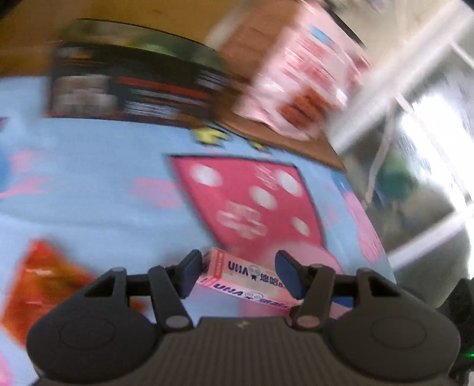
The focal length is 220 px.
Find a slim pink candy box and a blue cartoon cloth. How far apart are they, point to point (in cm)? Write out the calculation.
Slim pink candy box: at (234, 269), depth ≈ 14.4 cm
Blue cartoon cloth: at (89, 178), depth ≈ 14.3 cm
Difference in the image plane ≈ 13.2 cm
Depth difference = 14.4 − 14.3 = 0.1 cm
Total distance = √(difference in the image plane² + depth difference²) = √(13.2² + 0.1²) = 13.2 cm
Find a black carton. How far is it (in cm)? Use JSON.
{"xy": [118, 89], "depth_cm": 16.5}
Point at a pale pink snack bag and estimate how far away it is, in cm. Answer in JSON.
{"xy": [305, 83], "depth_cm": 29.2}
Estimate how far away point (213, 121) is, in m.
0.282
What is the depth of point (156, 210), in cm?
16.4
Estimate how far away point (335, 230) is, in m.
0.297
